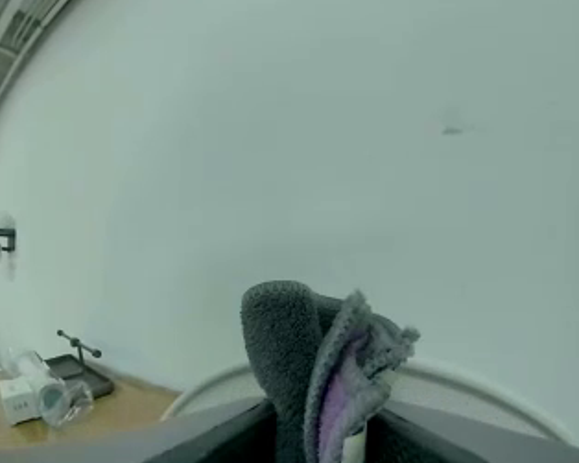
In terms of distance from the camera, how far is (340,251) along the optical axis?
1.190 ft

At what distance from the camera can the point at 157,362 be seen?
0.48m

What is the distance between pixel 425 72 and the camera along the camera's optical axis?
0.35 metres

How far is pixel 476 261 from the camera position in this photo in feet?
0.95

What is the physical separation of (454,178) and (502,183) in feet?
0.20

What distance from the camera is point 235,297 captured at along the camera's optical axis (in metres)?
0.42

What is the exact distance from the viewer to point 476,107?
0.31m

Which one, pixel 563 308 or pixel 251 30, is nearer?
pixel 563 308

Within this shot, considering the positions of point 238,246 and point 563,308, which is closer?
point 563,308

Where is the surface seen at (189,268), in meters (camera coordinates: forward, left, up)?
(0.470, 0.174, -0.061)

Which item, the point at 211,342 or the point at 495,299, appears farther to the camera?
the point at 211,342

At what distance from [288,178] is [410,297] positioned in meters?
0.24

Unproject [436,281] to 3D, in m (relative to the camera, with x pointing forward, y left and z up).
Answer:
(0.306, -0.179, -0.059)

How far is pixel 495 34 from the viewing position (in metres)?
0.31

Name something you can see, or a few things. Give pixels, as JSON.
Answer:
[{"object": "cloth", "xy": [305, 404]}]

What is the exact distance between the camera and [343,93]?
395 millimetres

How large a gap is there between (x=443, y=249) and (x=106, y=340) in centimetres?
70.6

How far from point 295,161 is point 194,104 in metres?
0.27
